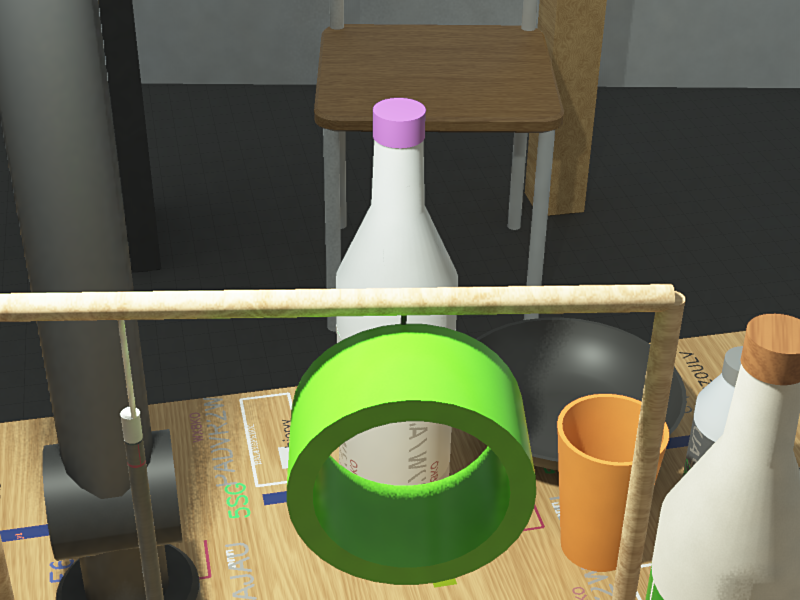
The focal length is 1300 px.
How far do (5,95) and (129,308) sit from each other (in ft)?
0.496

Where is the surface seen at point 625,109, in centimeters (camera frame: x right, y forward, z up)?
(57.7, 332.8, 48.7)

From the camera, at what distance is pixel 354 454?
85.5cm

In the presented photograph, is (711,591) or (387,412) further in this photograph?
(711,591)

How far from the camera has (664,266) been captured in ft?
8.920

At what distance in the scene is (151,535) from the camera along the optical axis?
1.870 feet

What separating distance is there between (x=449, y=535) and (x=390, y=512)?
0.096 ft

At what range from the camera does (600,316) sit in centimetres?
256.6

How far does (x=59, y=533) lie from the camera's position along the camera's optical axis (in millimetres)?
721

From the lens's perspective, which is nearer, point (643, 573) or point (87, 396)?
point (87, 396)

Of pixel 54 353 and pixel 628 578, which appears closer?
pixel 628 578

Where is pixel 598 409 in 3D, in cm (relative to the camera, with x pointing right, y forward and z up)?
(13.0, 85.1, -7.2)

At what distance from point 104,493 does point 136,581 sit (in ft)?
0.242

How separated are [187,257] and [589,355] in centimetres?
180.7

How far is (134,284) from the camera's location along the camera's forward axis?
2638mm

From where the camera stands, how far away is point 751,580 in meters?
0.601

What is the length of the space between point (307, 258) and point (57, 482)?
2.014m

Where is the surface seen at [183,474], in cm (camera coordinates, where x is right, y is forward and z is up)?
(-15.5, 93.2, -12.5)

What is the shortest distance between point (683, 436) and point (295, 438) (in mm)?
538

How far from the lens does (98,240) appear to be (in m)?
0.632

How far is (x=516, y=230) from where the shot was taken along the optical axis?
9.286 ft

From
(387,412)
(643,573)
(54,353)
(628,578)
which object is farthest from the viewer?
(643,573)

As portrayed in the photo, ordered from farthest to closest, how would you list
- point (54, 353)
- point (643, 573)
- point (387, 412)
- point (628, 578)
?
point (643, 573) → point (54, 353) → point (628, 578) → point (387, 412)
